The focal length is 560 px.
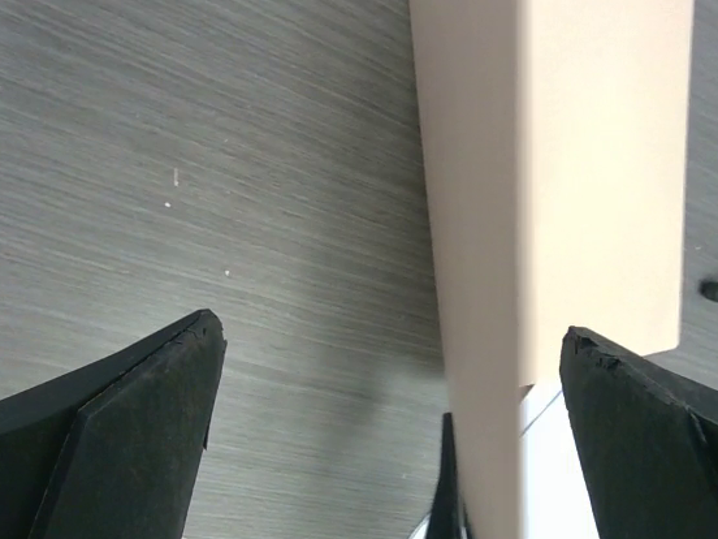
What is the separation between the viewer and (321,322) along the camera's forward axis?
399 millimetres

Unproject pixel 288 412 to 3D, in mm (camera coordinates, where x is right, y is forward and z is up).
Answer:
(-49, 404, -101)

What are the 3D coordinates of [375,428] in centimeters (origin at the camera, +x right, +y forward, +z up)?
(1.3, 42.6, -12.1)

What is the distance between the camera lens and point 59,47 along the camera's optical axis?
0.33 metres

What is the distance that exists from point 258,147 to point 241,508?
9.91 inches

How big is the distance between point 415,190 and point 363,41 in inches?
4.20

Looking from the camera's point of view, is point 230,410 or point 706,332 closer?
point 230,410

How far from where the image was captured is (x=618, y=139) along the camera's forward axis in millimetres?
443

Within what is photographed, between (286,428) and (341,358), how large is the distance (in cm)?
6.3

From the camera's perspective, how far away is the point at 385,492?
1.435 ft

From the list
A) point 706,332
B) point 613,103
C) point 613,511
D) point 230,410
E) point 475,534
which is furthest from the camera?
point 706,332

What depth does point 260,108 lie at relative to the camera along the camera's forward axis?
14.31 inches

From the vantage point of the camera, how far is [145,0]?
33.5cm

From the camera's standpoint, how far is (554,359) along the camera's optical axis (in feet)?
1.51

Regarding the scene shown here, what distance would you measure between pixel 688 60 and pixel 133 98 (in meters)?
0.43

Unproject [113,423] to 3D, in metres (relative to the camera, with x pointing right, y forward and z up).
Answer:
(-0.040, 0.096, -0.026)

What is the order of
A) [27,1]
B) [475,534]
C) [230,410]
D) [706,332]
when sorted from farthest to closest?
[706,332] → [230,410] → [27,1] → [475,534]

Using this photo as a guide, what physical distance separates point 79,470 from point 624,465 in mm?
95

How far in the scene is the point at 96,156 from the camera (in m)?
0.34

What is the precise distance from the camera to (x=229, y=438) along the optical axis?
39.5cm

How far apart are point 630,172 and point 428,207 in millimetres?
189

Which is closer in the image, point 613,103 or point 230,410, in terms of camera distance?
point 230,410

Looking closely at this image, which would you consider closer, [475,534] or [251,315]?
[475,534]
